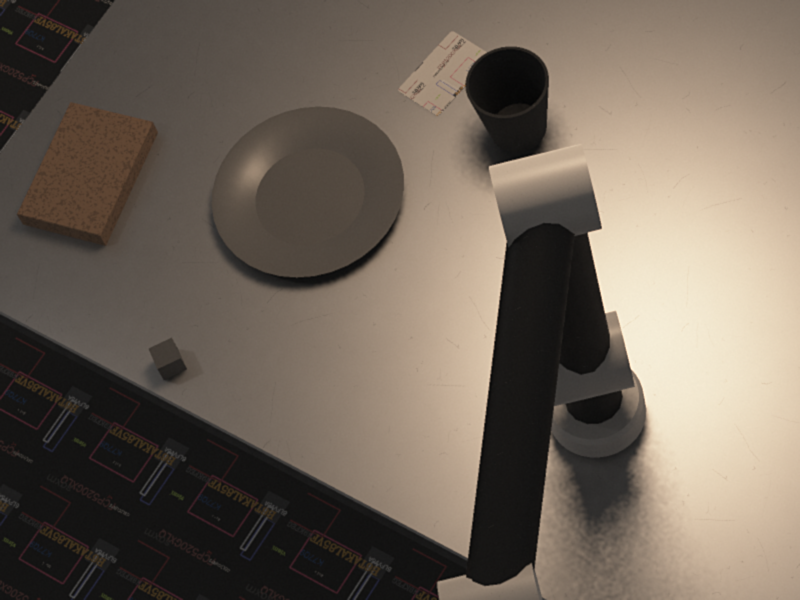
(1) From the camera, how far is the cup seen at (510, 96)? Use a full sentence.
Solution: As far as I can tell, the cup seen at (510, 96) is 251 cm from the camera.
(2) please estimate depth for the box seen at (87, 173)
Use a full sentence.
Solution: The box seen at (87, 173) is at a depth of 254 cm.
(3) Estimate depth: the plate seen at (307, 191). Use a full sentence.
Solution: In this image, the depth of the plate seen at (307, 191) is roughly 251 cm.
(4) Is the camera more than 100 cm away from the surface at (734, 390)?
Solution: Yes
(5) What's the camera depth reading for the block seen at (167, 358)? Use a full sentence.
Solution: From the viewpoint of this photo, the block seen at (167, 358) is 243 cm away.
